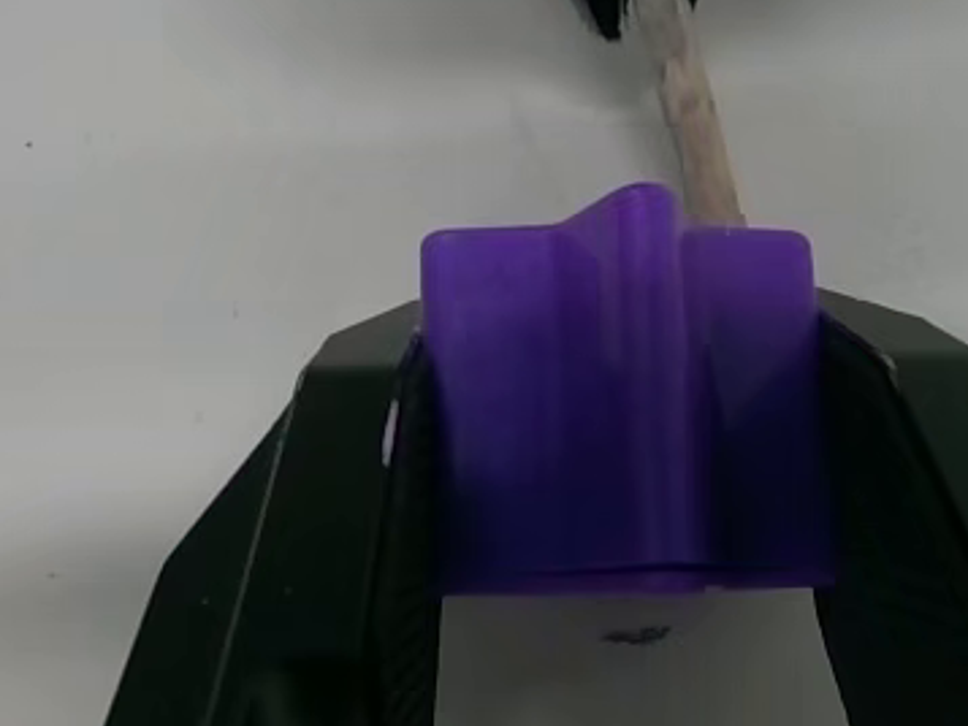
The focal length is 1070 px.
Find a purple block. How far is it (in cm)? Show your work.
Location: (622, 350)
Edges: (613, 195), (635, 592)
Size in pixels = sqrt((635 - 613)**2 + (592 - 195)**2) = 398 px
Actual size ~ 2.9 cm
Distance = focal length * actual size / size in pixels = 1070 * 2.9 / 398 = 7.8 cm
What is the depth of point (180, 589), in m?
0.064
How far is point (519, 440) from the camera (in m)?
0.079
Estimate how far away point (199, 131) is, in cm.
10.9
